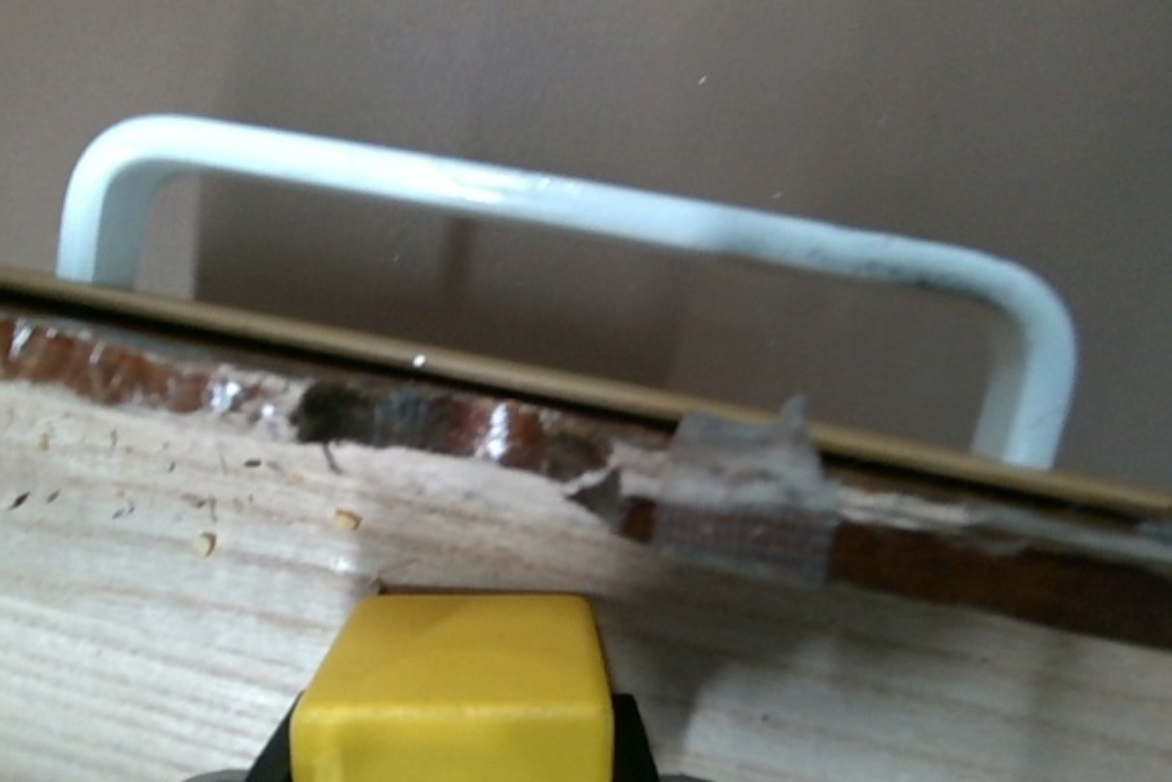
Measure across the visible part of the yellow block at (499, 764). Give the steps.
Actual span ≈ 5.3 cm
Edge pixels: (293, 764), (611, 764)
Span in pixels = 611 − 293 = 318 px
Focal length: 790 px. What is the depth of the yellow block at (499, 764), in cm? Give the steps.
Depth = focal length × actual span / span in pixels = 790 × 5.3 / 318 = 13.2 cm
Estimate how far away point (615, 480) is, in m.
0.098
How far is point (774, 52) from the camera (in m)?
0.247
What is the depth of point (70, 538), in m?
0.180
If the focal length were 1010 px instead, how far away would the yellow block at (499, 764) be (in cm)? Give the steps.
Depth = focal length × actual span / span in pixels = 1010 × 5.3 / 318 = 16.8 cm
